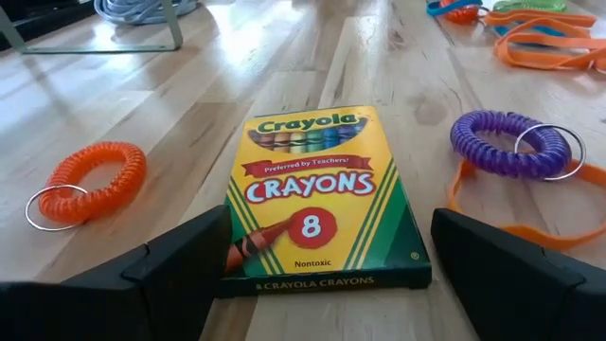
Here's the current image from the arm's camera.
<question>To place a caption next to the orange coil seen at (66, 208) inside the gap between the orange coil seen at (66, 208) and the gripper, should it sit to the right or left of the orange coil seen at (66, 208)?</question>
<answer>right</answer>
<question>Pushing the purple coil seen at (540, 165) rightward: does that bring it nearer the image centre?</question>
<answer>no</answer>
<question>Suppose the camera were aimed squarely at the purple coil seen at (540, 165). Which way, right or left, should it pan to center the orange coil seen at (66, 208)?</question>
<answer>left</answer>
